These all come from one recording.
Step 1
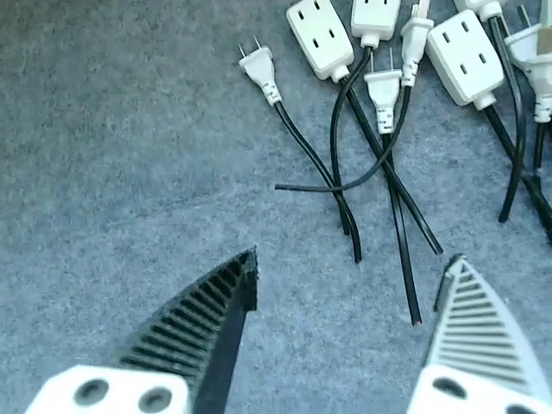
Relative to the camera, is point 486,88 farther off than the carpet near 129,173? No
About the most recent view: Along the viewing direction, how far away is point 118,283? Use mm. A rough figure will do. 316 millimeters
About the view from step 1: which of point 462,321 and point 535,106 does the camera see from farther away Point 535,106
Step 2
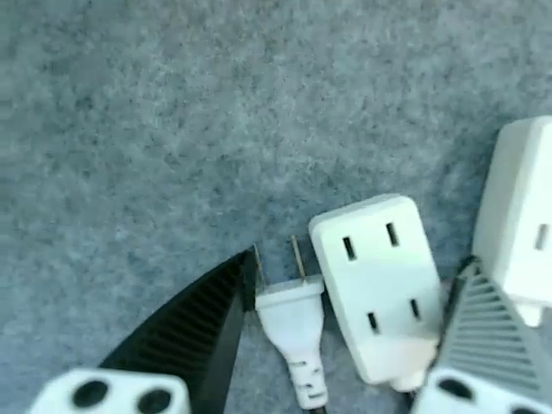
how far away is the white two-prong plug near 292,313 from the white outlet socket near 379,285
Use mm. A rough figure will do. 27 millimeters
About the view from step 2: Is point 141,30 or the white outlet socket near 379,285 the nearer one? The white outlet socket near 379,285
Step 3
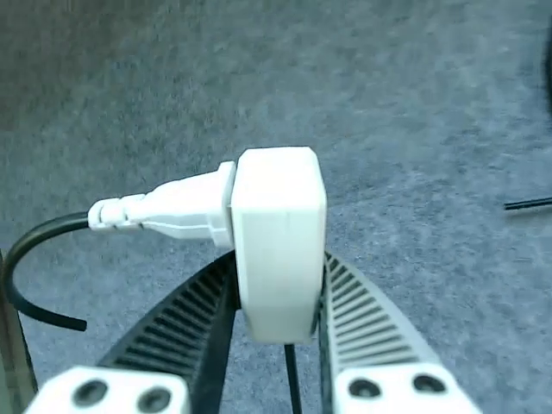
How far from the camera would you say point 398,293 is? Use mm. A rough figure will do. 233 millimeters
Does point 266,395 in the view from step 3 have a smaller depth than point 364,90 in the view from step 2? No
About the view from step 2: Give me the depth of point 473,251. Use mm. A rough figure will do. 120 millimeters
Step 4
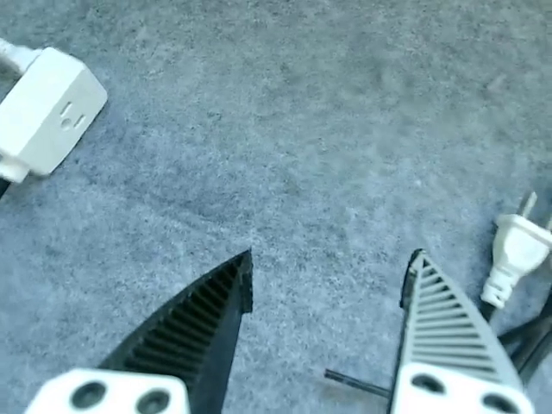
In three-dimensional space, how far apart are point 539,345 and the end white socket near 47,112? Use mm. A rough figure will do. 226 millimeters
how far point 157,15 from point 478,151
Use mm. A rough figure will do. 178 millimeters
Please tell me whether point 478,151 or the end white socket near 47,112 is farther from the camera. Point 478,151
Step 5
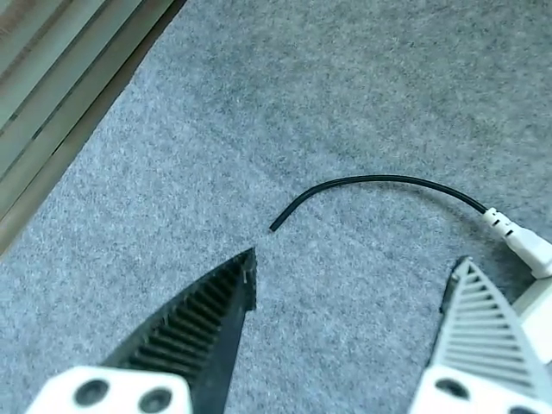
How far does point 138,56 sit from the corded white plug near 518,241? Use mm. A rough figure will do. 276 millimeters
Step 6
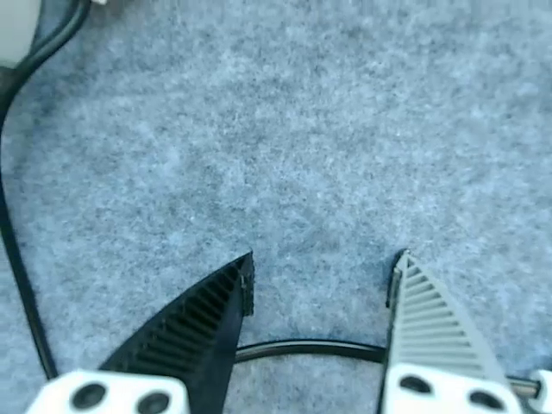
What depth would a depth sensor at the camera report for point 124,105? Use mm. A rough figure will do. 144 millimeters
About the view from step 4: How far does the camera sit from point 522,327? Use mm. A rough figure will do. 166 millimeters
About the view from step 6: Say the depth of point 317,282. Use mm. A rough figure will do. 148 millimeters
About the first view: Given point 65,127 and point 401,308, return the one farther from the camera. Point 65,127
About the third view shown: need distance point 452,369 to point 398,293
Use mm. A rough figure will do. 50 millimeters
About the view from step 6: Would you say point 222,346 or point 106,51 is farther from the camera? Point 106,51
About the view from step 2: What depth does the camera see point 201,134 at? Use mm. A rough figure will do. 127 millimeters
